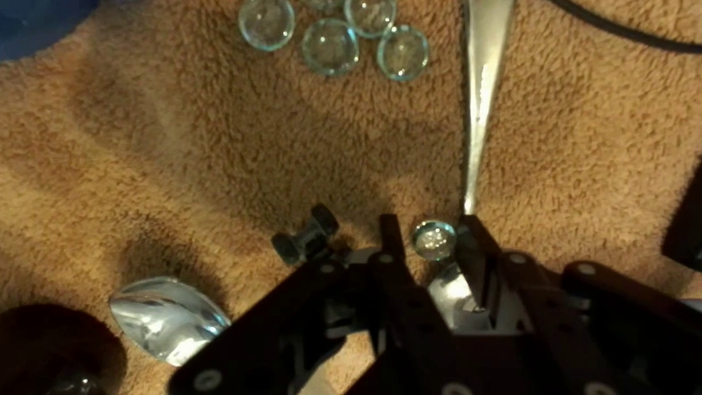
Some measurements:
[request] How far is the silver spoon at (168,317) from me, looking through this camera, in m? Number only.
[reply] 0.151
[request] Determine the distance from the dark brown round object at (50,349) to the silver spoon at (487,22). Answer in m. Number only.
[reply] 0.198
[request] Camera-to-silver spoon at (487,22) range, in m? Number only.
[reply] 0.146
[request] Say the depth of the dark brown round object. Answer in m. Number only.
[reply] 0.146
